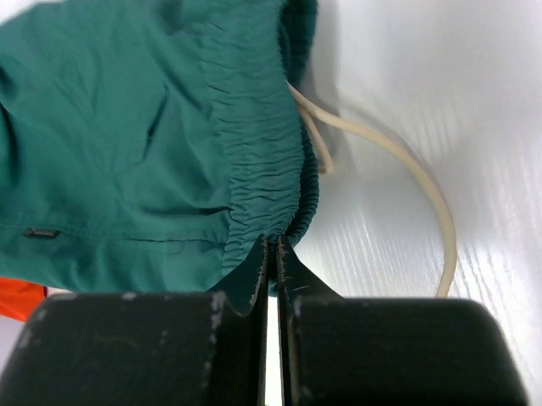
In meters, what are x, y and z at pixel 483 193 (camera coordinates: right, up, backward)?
(0.099, 0.006, -0.155)

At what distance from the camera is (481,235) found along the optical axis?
160mm

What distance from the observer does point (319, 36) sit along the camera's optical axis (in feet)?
0.611

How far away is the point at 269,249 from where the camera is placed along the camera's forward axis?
130 mm

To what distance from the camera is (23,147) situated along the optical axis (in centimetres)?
32.0

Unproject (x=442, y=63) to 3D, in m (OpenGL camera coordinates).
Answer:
(0.078, 0.067, -0.153)

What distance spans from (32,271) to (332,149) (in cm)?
29.1

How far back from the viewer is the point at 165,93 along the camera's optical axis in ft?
0.762

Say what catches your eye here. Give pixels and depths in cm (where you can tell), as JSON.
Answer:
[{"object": "white drawstring", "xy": [418, 169], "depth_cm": 17.1}, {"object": "gathered elastic waistband", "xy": [273, 241]}]

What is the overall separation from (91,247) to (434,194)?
0.903 ft

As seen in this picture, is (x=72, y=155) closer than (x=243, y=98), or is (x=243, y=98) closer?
(x=243, y=98)

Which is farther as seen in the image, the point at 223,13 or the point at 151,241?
the point at 151,241

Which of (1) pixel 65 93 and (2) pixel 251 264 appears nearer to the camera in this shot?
(2) pixel 251 264

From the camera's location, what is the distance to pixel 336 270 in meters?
0.217

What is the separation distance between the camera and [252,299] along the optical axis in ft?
0.258

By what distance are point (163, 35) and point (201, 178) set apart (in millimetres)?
97

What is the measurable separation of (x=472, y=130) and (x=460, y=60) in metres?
0.032

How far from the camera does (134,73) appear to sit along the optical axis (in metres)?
0.243
